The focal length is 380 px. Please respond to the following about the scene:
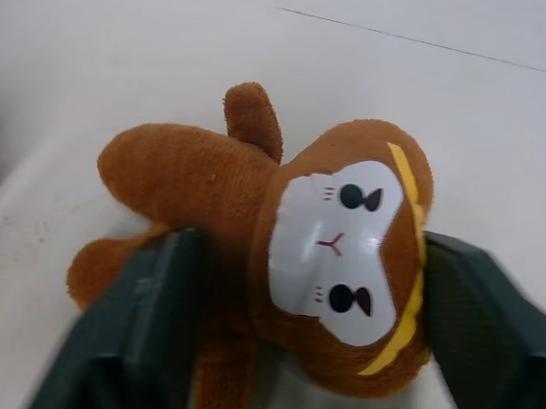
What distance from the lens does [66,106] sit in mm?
148

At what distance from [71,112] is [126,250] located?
0.266ft

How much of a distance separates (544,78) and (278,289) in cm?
20.6

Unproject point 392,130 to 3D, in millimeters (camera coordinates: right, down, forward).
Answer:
(33, -20, 105)

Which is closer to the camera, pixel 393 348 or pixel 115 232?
pixel 393 348

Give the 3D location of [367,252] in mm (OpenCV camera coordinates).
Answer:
(21, 11, 85)

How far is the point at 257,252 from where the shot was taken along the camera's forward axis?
89 mm

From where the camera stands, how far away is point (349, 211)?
88mm

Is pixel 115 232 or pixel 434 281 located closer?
pixel 434 281

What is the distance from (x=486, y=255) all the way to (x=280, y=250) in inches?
1.72

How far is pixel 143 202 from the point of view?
101mm

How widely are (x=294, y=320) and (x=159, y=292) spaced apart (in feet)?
0.11

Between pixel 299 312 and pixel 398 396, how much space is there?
0.04 metres

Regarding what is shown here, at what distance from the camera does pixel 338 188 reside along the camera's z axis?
90mm

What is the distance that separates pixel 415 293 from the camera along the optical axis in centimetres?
8.6

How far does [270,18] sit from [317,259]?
16.4 centimetres

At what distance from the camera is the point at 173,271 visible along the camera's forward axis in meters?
0.08

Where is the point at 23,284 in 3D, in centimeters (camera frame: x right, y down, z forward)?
(-7.3, 2.4, 10.8)

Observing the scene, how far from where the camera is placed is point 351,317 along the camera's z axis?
8.3 centimetres

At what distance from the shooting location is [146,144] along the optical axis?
101 millimetres

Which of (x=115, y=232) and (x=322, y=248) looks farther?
(x=115, y=232)
